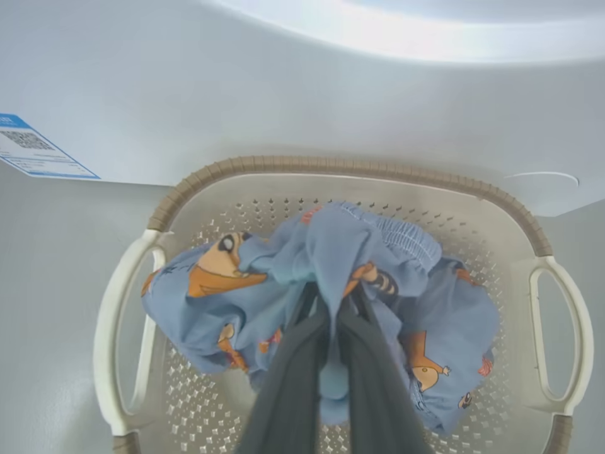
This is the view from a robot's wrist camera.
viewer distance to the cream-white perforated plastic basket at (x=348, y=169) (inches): 8.7
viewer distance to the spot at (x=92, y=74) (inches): 6.5
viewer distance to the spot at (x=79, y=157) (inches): 10.4
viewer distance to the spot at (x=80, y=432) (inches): 11.1
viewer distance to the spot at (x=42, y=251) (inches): 12.5
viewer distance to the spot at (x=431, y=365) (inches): 8.2
